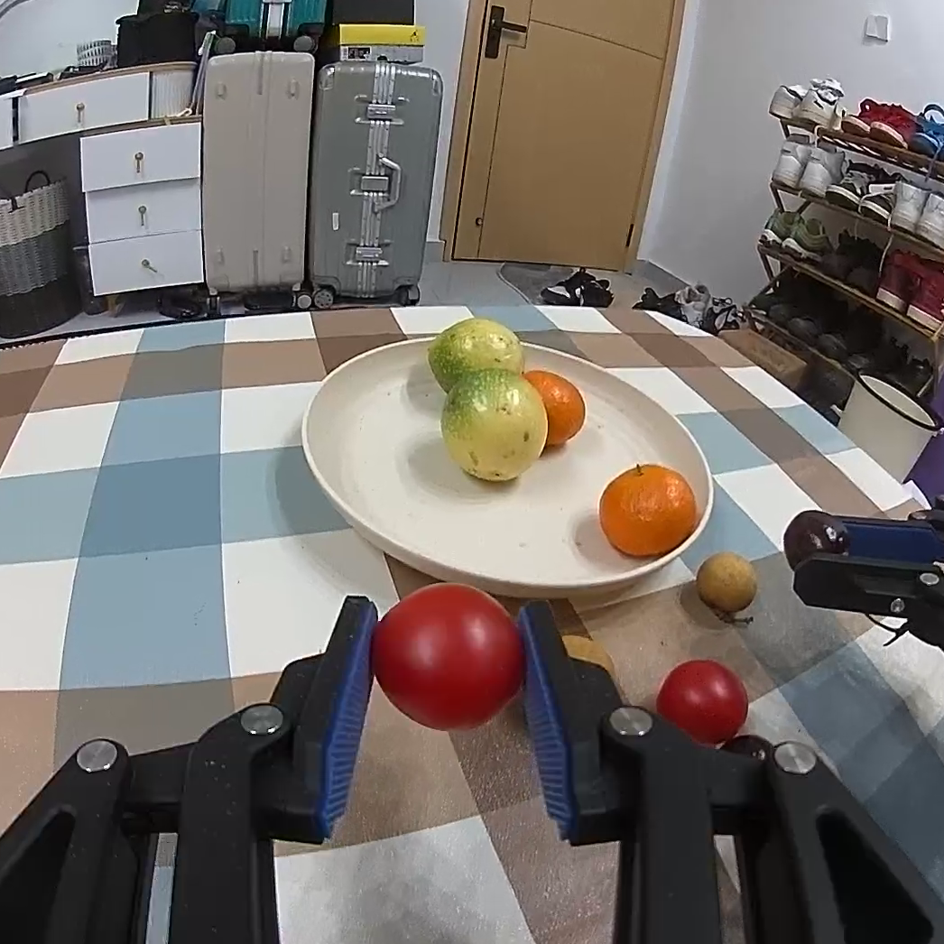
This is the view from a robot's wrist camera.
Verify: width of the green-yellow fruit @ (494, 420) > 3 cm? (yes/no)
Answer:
yes
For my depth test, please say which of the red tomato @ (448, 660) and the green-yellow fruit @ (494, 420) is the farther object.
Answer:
green-yellow fruit
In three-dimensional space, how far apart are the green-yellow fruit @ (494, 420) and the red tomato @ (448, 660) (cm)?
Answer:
19.9
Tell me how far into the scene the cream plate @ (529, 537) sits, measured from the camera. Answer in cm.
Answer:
28.7
